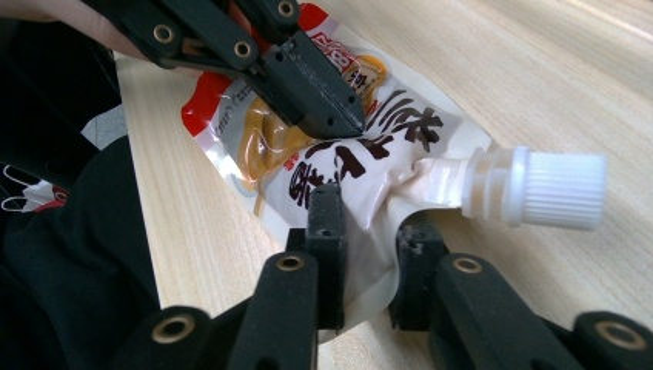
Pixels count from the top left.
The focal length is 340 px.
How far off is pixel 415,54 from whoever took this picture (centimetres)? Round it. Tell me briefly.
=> The depth is 15 centimetres.
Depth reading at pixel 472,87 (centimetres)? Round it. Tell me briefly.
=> About 13 centimetres.
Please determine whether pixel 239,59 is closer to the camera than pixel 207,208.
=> yep
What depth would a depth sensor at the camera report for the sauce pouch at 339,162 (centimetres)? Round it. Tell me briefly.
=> I'd estimate 9 centimetres.
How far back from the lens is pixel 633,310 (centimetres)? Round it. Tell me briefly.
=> 9 centimetres, roughly.
